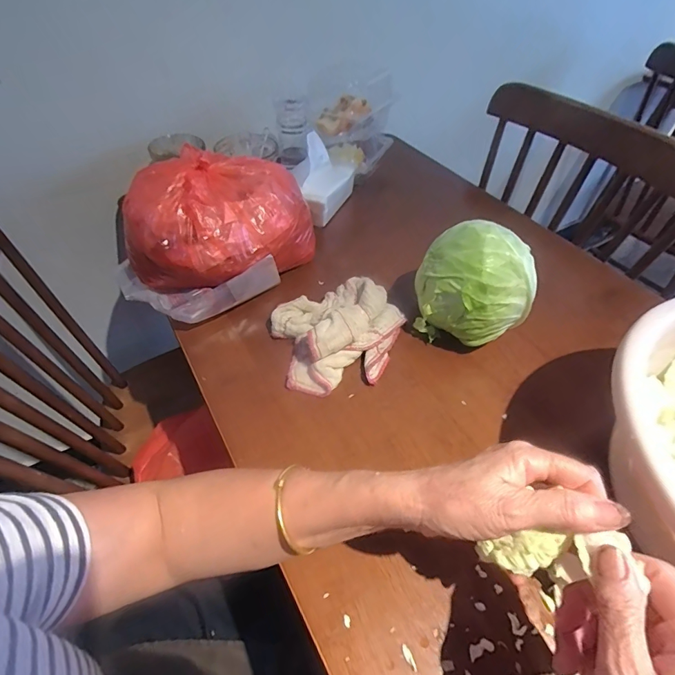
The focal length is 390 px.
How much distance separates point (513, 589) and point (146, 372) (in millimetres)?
782

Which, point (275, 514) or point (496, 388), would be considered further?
point (496, 388)

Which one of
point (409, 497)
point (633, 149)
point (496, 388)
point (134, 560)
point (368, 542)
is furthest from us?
point (633, 149)

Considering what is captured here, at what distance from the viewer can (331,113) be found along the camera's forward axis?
2.132 feet

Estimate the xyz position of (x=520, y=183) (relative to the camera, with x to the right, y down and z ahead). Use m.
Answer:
(0.378, -0.318, 0.805)

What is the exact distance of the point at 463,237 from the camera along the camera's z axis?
42.1 cm

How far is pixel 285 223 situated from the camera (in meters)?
0.490

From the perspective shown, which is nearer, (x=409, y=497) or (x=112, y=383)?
(x=409, y=497)

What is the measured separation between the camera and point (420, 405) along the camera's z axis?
423mm

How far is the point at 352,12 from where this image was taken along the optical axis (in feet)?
1.888

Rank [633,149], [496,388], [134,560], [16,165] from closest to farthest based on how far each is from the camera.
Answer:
[134,560], [496,388], [633,149], [16,165]

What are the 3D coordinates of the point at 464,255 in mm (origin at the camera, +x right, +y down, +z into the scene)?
(136, -88, 417)

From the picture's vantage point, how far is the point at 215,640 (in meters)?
0.446

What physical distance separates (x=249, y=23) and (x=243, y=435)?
45.1cm

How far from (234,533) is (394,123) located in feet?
2.874

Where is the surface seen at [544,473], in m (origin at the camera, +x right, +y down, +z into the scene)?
(0.129, 0.085, 0.243)

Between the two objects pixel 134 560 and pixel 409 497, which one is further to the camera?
pixel 134 560

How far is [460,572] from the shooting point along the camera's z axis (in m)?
0.320

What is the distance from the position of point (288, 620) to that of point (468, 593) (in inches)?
12.06

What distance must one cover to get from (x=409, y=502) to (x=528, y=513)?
0.221 ft

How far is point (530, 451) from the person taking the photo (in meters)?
0.249

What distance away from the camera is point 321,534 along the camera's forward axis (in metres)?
0.282

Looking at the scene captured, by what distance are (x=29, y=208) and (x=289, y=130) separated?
19.92 inches
